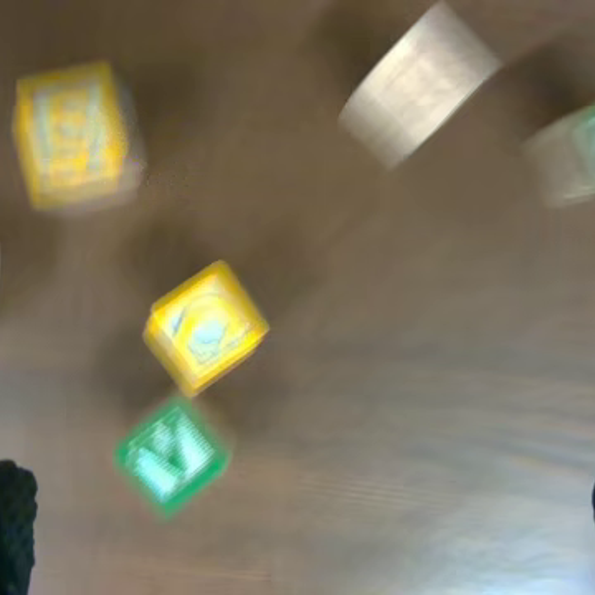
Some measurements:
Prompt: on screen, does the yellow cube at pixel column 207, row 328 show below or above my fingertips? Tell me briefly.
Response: In the photo, the yellow cube at pixel column 207, row 328 is above the fingertips.

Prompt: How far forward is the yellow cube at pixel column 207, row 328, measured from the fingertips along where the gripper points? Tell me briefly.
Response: 9.2 cm along the approach axis.

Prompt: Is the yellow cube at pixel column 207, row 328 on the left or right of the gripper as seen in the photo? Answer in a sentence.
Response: I'd say left.

